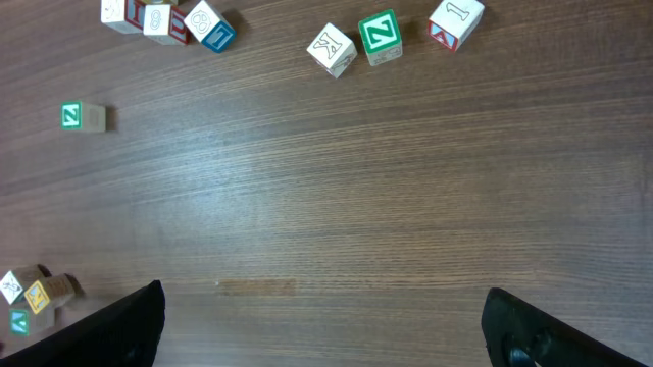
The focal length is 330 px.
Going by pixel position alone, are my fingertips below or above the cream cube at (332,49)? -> below
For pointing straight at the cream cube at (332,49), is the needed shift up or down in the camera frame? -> up
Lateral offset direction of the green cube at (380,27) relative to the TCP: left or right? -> right
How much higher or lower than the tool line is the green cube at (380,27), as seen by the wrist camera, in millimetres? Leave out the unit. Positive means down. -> -75
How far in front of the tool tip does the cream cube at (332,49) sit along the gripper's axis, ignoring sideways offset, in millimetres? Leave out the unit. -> 230
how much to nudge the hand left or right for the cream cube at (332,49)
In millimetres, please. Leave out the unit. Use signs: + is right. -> 6
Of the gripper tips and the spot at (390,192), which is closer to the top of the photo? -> the spot at (390,192)
